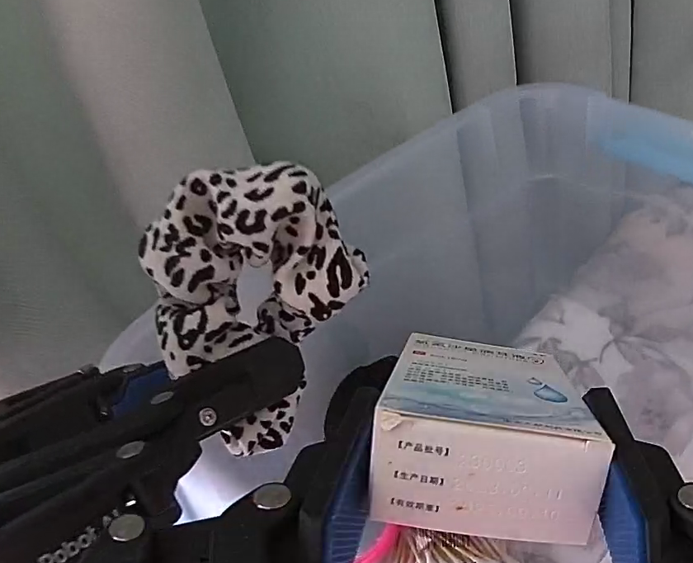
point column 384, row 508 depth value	93 mm
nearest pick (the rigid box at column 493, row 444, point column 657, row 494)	Point column 657, row 494
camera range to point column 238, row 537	72 mm
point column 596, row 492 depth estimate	82 mm
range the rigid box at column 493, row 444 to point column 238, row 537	48 mm
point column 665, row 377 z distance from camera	314 mm
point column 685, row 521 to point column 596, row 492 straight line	24 mm
